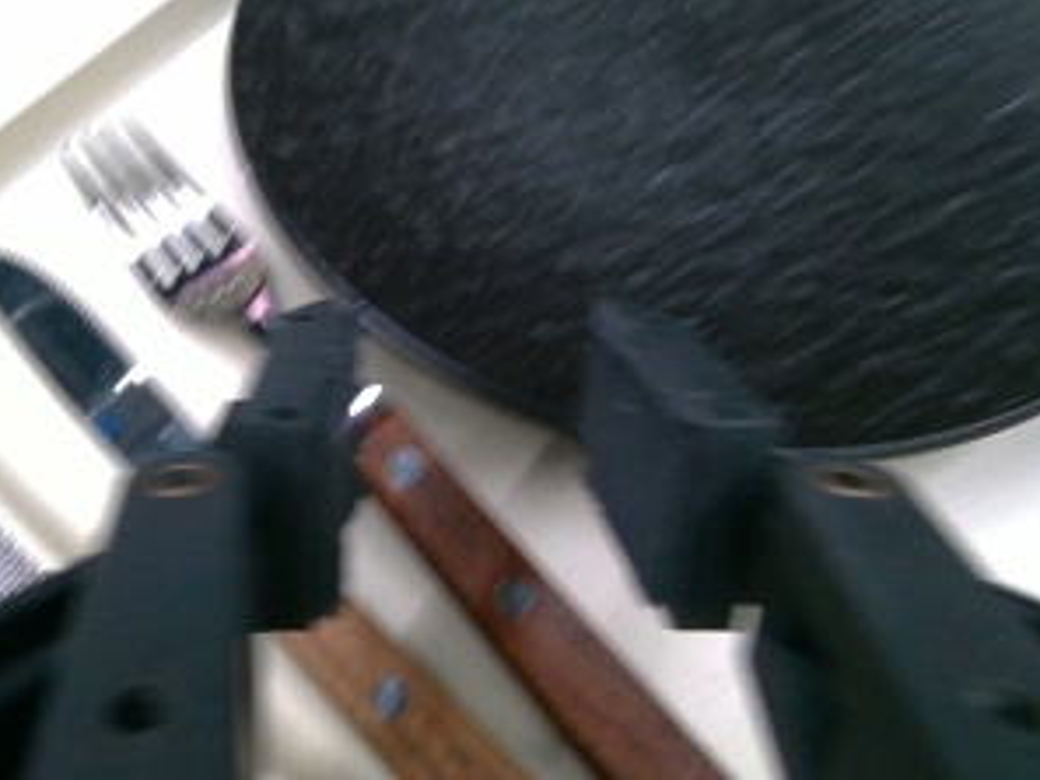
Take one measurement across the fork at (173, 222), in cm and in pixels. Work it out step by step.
Physical span ≈ 2.3 cm
Edges: (132, 264), (202, 194)
Span in the image = sqrt((202 - 132)^2 + (264 - 194)^2) = 99 px
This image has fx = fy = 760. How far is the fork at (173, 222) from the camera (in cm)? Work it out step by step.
Distance = focal length * physical span / span in the image = 760 * 2.3 / 99 = 17.7 cm
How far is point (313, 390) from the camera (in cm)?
8.4
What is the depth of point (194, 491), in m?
0.072
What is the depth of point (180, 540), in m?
0.066
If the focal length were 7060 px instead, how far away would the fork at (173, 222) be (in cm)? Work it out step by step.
Distance = focal length * physical span / span in the image = 7060 * 2.3 / 99 = 164.0 cm
